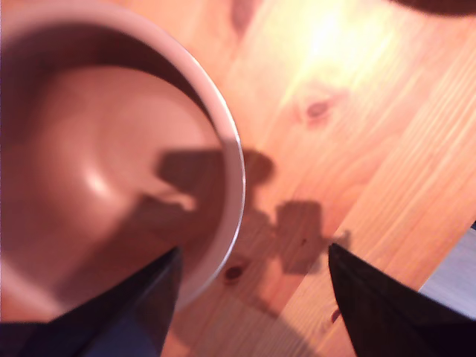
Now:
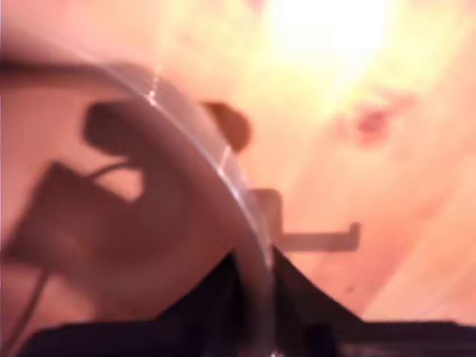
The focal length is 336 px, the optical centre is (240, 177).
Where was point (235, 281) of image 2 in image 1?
on the gripper
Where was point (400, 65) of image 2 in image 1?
[336, 68]
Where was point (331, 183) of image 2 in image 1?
[289, 154]
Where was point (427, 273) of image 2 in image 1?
[364, 229]
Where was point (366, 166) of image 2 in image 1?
[314, 142]
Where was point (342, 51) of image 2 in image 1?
[294, 57]
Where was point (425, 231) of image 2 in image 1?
[361, 195]
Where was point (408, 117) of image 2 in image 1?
[344, 106]
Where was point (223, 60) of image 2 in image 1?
[212, 62]
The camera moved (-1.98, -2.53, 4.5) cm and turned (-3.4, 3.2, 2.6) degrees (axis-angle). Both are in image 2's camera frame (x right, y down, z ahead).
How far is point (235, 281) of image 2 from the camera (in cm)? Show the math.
Same point in image 1: it moves with the camera, so can't triangulate
Estimated depth ≈ 10.5 cm
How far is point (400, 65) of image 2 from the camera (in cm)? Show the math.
Same point in image 1: (336, 68)
Lens distortion: small
With the camera's turn undone = (336, 68) rotated by (3.4, -3.2, -2.6) degrees = (312, 43)
Disparity in x = 312 − 400 = -88 px
Pixels from centre = 312 − 240 = 72 px
Depth = (focal length × move right − pixels from centre × move ahead) / disparity = (336 × (-1.98) − 72 × 4.5) / (-88) = (-665.28 − 324) / (-88) = -989.28 / (-88) = 11.2 cm
